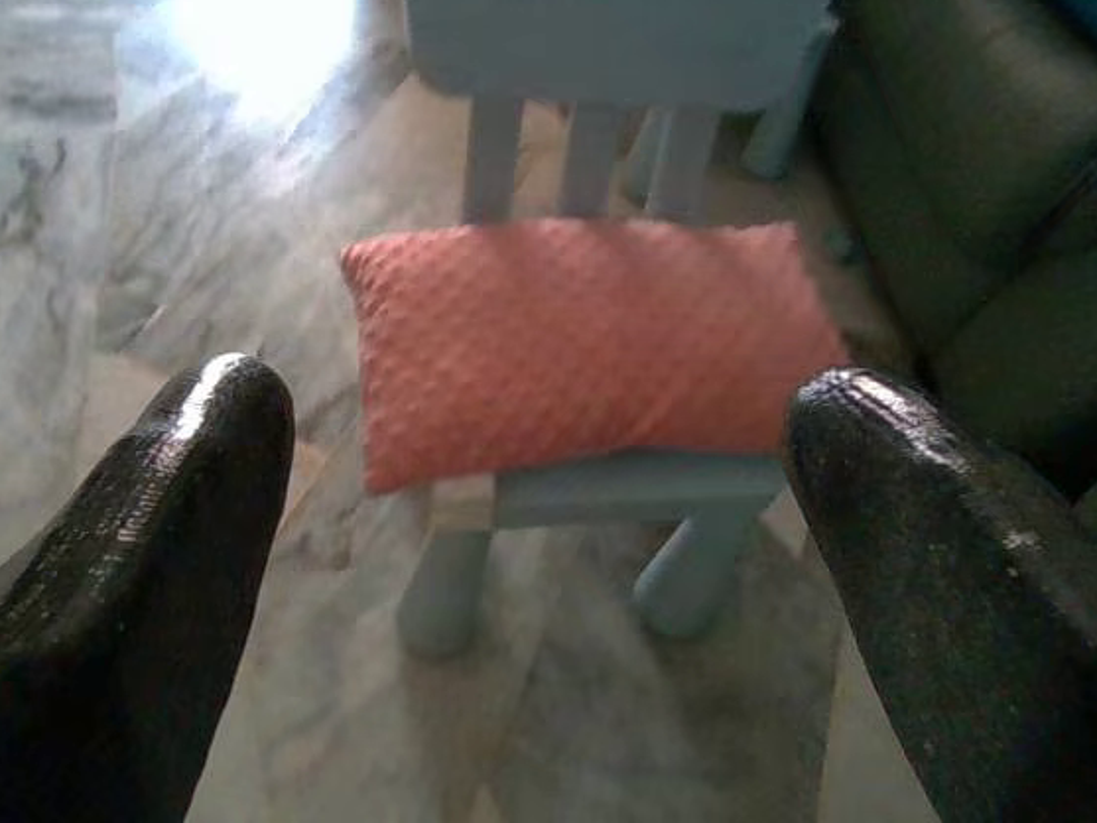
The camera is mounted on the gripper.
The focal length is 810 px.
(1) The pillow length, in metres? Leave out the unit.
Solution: 0.404
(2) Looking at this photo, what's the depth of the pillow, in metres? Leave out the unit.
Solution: 0.643
